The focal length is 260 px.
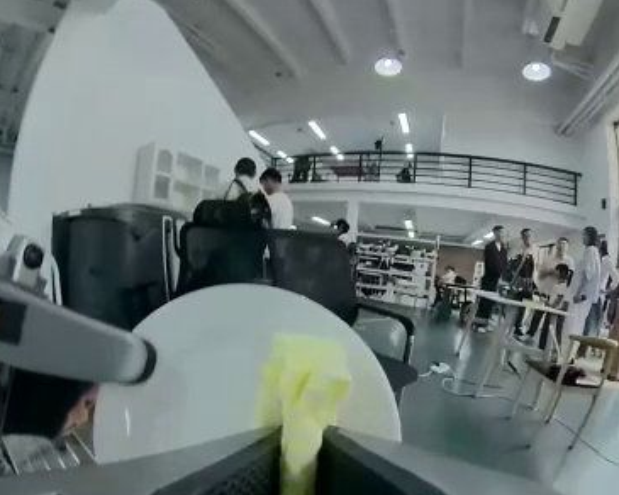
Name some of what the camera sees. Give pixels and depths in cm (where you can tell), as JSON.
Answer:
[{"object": "upright plate", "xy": [192, 368], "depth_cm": 10.9}, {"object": "cloth", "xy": [306, 368]}]

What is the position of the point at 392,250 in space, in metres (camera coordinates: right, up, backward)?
(1.829, -0.024, -5.542)

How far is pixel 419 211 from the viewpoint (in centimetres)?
560.6

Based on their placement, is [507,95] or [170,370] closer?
[170,370]

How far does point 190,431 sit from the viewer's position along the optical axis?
9.9 centimetres

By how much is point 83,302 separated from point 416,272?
5.458 m

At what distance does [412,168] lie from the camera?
557.2 cm

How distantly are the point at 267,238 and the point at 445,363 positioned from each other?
207.5cm

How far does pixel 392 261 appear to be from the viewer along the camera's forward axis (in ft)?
17.948

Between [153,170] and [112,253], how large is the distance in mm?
1546

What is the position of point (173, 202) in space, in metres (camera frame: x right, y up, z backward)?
(-1.433, 0.518, -2.586)

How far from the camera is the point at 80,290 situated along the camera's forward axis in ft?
3.324

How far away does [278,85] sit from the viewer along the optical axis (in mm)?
6103

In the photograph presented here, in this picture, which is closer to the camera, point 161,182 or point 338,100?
point 161,182

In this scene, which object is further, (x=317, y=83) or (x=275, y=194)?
(x=317, y=83)

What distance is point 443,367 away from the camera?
1946 millimetres

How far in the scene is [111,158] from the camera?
2.050 meters

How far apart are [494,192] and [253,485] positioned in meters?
6.159
